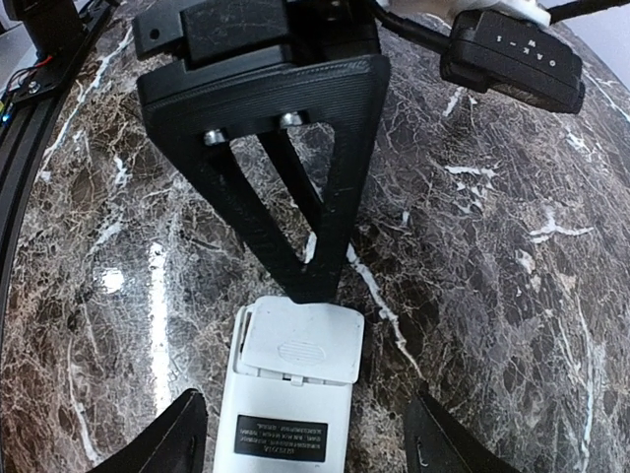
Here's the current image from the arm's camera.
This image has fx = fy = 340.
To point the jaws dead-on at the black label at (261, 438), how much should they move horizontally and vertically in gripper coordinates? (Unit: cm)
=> It's 1.8 centimeters left and 3.7 centimeters down.
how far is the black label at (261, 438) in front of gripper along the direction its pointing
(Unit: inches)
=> That'd be 0.4 inches.
